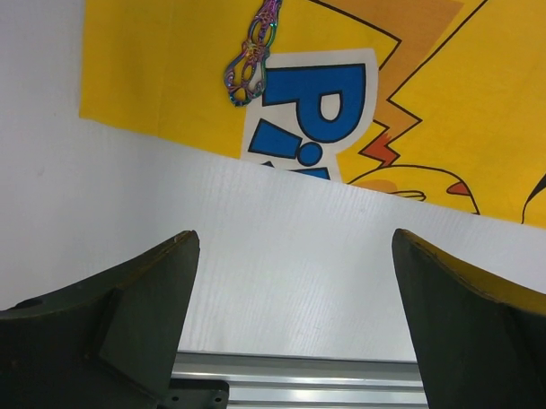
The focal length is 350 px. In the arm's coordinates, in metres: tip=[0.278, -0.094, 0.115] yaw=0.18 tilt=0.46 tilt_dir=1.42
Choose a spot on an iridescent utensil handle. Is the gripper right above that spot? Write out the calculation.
Iridescent utensil handle: at (254, 55)
Going straight down, the gripper lands at: (272, 161)
Gap right in the image ≈ -0.008 m
Gap up in the image ≈ 0.069 m
Image right, in the arm's axes = (cos(yaw), sin(yaw)) = (cos(0.18), sin(0.18)) = (0.984, 0.179)
Image up, in the arm's axes = (-sin(yaw), cos(yaw)) = (-0.179, 0.984)
Move = gap right · image right + gap up · image up = -0.008 · (0.984, 0.179) + 0.069 · (-0.179, 0.984) = (-0.020, 0.066) m
New position = tip + move = (0.278, -0.094) + (-0.020, 0.066) = (0.258, -0.028) m
Length of the move = √((-0.020)² + 0.066²) = 0.069 m
Lined up (within 0.02 m)? 0.069 ≥ 0.02, so no
